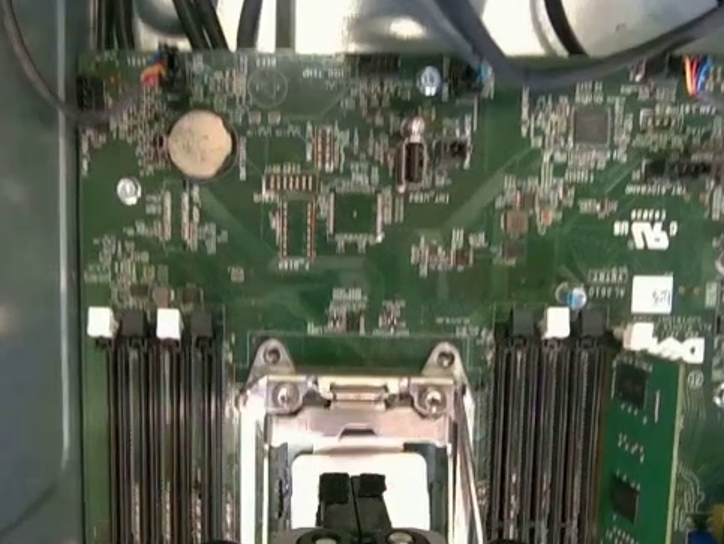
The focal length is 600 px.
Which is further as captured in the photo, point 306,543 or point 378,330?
point 378,330

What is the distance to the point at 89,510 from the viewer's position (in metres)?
0.190

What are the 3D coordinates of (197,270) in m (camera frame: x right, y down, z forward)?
(-0.053, 0.000, 0.188)

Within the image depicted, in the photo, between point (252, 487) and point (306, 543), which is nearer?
point (306, 543)

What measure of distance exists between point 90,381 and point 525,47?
0.593 ft

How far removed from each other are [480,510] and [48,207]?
0.545ft

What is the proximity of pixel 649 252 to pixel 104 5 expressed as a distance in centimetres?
19.7

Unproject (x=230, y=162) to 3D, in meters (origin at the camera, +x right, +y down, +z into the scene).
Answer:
(-0.041, -0.034, 0.184)

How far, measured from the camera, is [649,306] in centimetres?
19.7

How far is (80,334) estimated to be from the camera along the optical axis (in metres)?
0.187

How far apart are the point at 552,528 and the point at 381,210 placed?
11.8 centimetres

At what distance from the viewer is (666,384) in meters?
0.167

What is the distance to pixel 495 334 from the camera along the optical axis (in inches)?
7.66

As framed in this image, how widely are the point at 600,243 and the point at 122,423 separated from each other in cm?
16.4

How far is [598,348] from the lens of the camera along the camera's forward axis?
192 millimetres

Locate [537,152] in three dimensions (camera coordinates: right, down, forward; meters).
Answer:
(0.055, -0.038, 0.192)

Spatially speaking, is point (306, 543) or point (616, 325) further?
point (616, 325)

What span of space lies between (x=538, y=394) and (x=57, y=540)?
0.520 ft

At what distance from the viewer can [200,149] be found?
0.587 feet

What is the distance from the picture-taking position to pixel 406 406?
189 mm

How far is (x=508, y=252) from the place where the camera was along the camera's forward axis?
0.630 ft
